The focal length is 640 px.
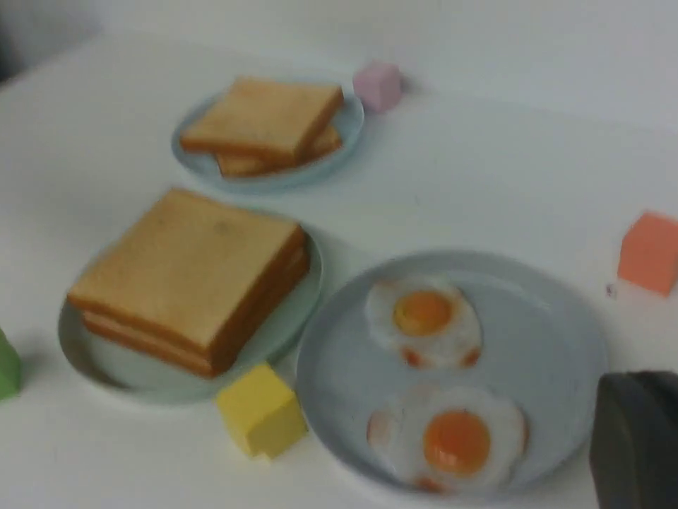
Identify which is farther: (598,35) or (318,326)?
(598,35)

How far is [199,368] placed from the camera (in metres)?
0.42

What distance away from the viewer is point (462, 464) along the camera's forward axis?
1.121ft

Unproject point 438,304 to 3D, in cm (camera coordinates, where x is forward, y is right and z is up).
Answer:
(43.2, 6.8, -3.4)

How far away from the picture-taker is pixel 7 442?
41.8 centimetres

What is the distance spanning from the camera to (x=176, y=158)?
0.61 metres

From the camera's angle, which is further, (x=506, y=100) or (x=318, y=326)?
(x=506, y=100)

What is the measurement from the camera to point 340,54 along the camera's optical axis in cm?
71.0

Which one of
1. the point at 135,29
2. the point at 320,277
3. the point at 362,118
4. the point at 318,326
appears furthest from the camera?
the point at 135,29

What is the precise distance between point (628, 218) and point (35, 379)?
44.4cm

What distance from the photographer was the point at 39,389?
0.45 metres

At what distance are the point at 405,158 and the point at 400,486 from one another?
32.8 cm

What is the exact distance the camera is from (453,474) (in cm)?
34.1

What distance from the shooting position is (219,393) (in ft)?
1.23

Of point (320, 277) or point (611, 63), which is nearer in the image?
point (320, 277)

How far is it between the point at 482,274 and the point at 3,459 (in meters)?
0.33

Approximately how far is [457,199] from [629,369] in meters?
0.21

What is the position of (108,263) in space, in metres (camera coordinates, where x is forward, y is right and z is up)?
(0.465, -0.161, -0.006)

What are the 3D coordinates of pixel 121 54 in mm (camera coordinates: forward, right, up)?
(862, -280, 259)

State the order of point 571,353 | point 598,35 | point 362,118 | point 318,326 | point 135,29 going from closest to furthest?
point 571,353, point 318,326, point 598,35, point 362,118, point 135,29

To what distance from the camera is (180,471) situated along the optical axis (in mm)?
380

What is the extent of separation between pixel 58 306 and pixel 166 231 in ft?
0.36

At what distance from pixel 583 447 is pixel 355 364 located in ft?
0.48
